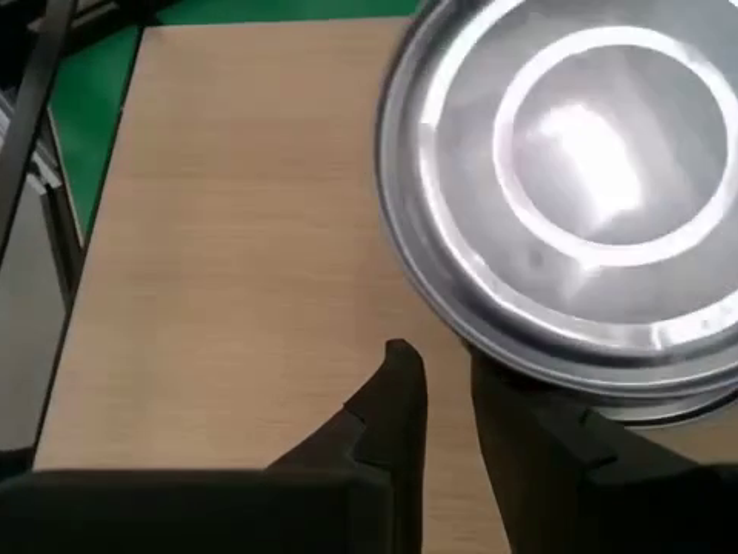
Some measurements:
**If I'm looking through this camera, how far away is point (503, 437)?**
0.084 m, roughly.

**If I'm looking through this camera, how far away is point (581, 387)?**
0.078 m, roughly.

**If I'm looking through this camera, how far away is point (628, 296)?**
0.082 m, roughly.

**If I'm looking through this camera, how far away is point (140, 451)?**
0.156 m, roughly.

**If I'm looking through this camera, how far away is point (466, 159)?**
0.092 m, roughly.

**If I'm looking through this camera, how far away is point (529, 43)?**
0.093 m, roughly.

